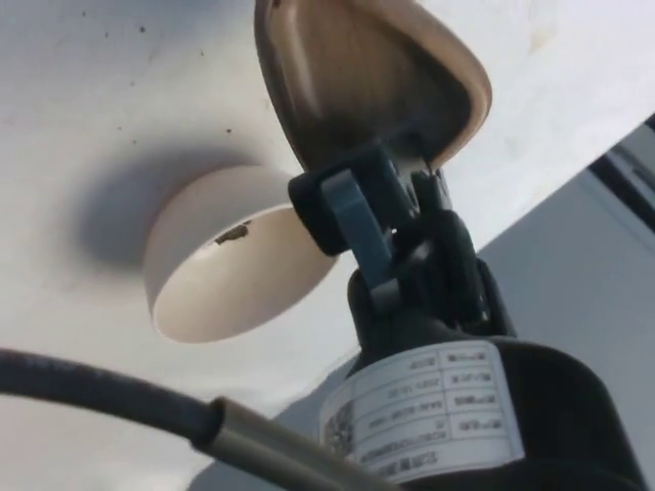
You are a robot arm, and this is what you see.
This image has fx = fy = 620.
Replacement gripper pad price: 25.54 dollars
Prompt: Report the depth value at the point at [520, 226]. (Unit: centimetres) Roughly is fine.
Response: The camera is 117 centimeters from the point at [520, 226].

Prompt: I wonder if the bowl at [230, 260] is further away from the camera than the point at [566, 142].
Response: no

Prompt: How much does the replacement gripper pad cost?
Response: 25.54 dollars

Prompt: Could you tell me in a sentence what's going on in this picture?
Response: A black robotic gripper is at a brown, hollow dish-like object, with a cream-coloured rounded container nearby on a pale surface.

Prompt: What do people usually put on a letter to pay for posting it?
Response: A postage stamp

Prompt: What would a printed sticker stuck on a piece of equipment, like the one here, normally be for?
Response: Giving information about the equipment

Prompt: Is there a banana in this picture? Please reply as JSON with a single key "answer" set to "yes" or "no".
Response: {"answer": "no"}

